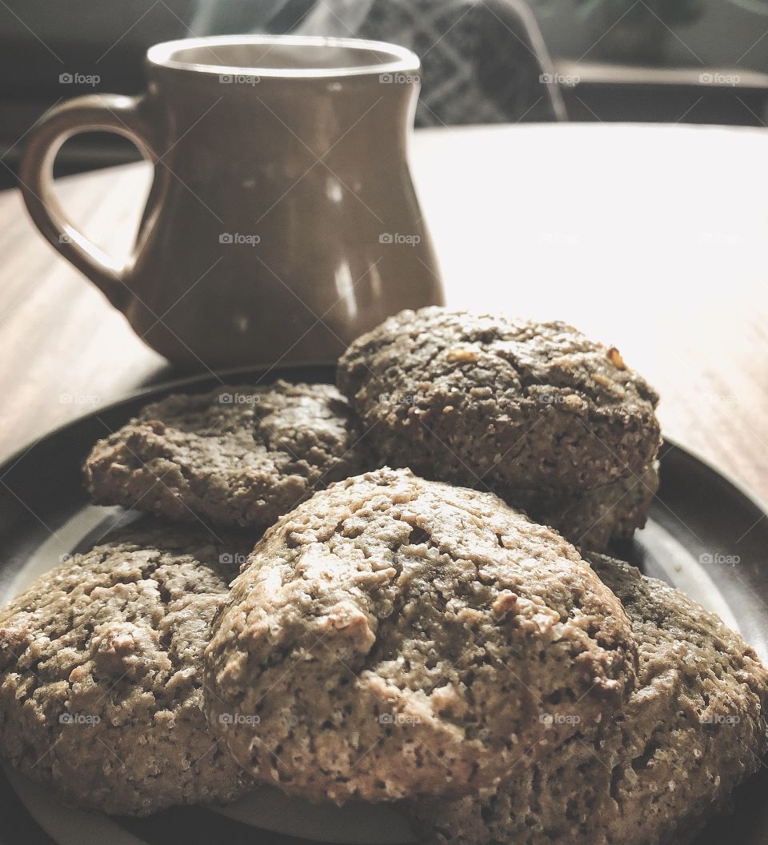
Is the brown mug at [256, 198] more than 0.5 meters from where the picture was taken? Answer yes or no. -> No.
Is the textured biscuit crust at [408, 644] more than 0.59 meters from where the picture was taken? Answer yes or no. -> No.
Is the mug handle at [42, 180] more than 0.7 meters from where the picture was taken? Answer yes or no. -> No.
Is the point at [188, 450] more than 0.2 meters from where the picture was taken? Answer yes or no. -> Yes.
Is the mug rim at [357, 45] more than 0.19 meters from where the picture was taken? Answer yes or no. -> Yes.
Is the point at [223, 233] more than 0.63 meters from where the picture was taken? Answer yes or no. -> No.
